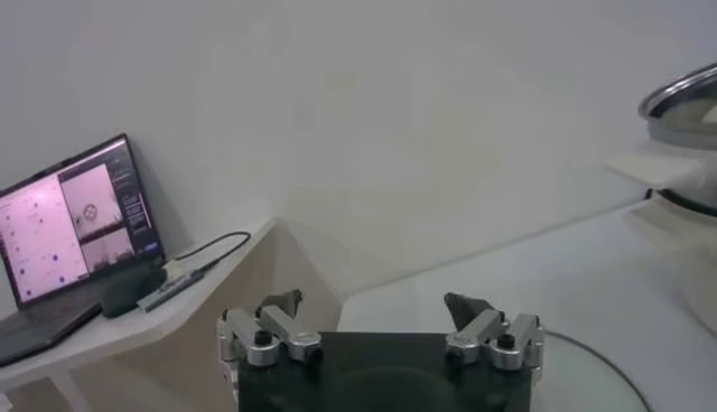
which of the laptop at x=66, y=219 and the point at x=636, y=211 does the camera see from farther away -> The laptop at x=66, y=219.
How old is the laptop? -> Can't tell from the photo.
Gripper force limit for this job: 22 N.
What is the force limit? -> 22 N
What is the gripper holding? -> The gripper isn't holding anything.
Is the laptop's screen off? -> No, it's on.
